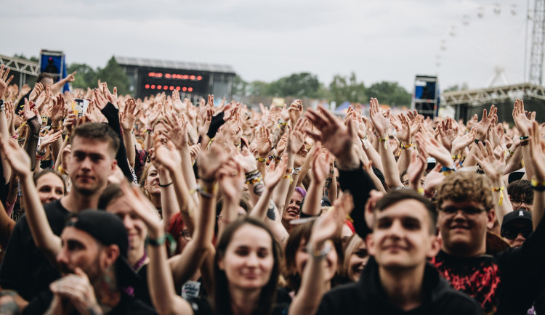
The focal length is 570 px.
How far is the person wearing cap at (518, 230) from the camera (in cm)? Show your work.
Endpoints: (517, 209), (517, 246)
True span ≈ 27.3 cm
Apparent span = 246 - 209 = 37 px
Depth = focal length × true span / apparent span = 570 × 27.3 / 37 = 420.6 cm
